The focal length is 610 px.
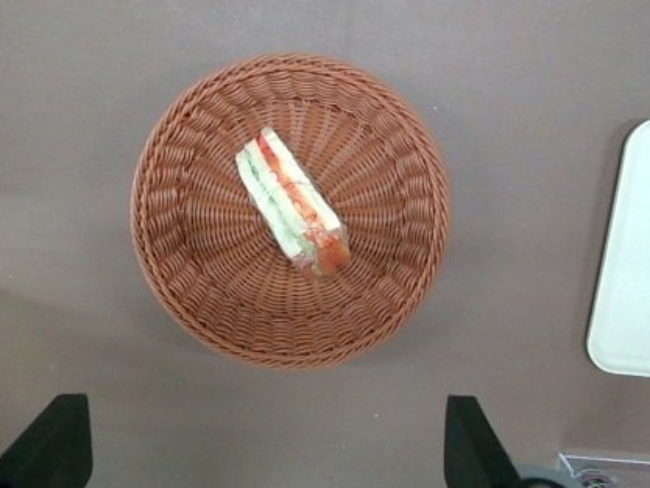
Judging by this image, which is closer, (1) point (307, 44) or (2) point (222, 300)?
(1) point (307, 44)

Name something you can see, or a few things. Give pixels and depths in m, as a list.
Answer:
- basket (175, 273): 0.587 m
- sandwich (292, 206): 0.504 m

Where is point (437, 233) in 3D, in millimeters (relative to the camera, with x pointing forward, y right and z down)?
(563, 104, -11)

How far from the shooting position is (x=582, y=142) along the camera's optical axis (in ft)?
1.950

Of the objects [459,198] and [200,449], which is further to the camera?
[200,449]

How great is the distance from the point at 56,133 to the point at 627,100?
56.2 centimetres

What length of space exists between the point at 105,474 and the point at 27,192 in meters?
0.320

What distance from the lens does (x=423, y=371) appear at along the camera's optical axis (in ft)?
2.129

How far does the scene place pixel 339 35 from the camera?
0.569 meters

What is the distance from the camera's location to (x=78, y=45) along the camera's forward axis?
0.571 m

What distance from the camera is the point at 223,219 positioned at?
0.598m

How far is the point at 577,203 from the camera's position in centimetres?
60.8

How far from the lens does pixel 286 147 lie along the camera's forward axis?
578mm

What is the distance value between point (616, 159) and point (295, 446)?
448 mm

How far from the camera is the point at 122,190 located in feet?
1.978

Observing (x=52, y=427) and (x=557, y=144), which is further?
(x=557, y=144)

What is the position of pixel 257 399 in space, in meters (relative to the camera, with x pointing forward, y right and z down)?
(0.655, -0.072, 0.166)

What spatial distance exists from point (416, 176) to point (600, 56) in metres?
0.216
